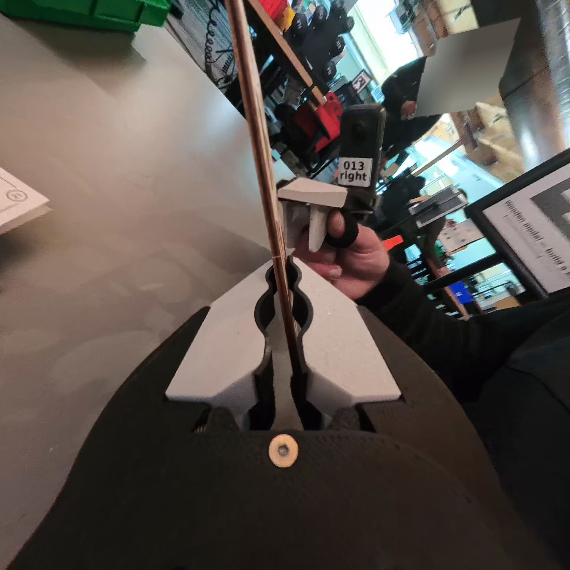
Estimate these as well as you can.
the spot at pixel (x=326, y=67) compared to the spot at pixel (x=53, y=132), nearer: The spot at pixel (x=53, y=132).
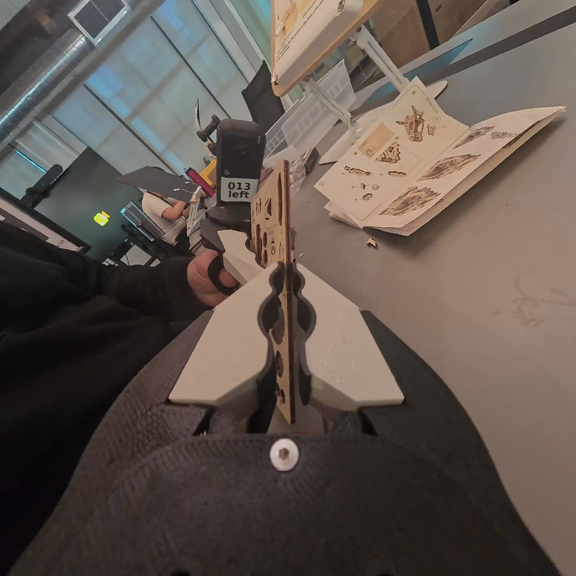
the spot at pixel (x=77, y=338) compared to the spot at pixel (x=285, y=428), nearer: The spot at pixel (x=285, y=428).
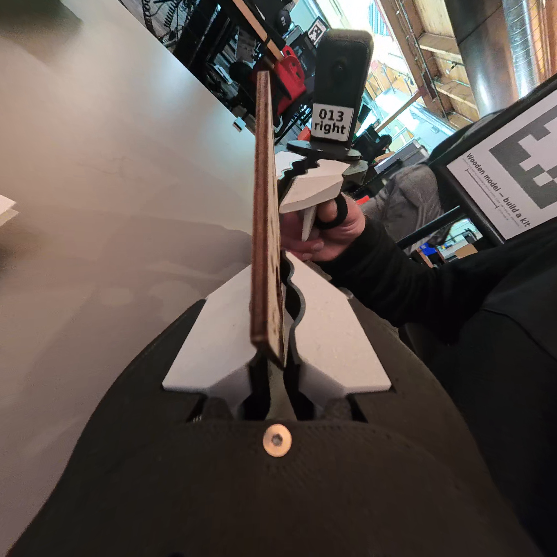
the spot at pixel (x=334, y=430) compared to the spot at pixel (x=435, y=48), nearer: The spot at pixel (x=334, y=430).
